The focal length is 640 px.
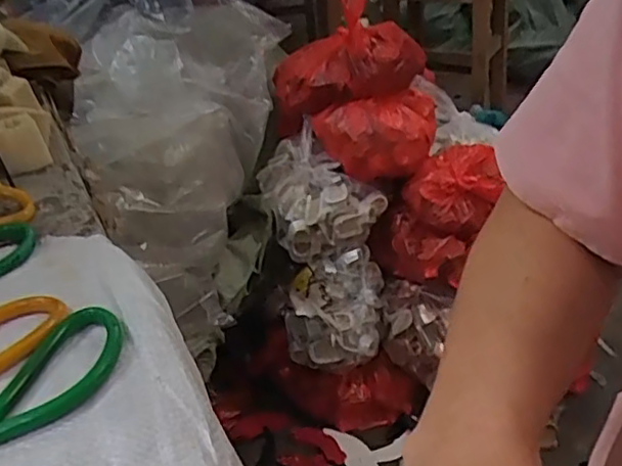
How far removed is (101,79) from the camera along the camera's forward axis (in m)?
0.998

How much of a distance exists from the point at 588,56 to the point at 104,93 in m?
0.851

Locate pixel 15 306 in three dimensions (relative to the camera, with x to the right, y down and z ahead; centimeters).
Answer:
(-18.2, 4.5, 39.7)

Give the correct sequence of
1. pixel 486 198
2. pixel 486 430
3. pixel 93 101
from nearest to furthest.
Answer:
pixel 486 430
pixel 93 101
pixel 486 198

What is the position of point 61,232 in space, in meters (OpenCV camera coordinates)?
(-0.184, 0.000, 0.476)

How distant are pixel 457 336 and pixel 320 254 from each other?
865mm

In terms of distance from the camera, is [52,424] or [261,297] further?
[261,297]

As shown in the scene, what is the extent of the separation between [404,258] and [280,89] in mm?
396

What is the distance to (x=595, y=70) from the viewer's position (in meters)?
0.277

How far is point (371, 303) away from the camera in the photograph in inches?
45.25

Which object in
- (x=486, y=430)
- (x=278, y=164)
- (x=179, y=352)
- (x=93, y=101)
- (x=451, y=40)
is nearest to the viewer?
(x=486, y=430)

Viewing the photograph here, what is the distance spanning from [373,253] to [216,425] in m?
0.855

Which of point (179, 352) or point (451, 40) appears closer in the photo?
point (179, 352)

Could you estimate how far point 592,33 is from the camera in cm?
28.5

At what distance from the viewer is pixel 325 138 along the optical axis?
46.52 inches

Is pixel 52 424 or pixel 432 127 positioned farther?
pixel 432 127

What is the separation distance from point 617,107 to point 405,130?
0.888m

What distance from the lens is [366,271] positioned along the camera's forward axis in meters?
1.163

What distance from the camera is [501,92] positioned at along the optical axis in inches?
83.91

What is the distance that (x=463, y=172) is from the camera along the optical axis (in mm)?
1096

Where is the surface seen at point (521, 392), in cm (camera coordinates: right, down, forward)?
(8.0, 6.1, 24.5)

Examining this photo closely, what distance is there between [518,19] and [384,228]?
1.855 meters

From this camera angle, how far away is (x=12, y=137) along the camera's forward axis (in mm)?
550
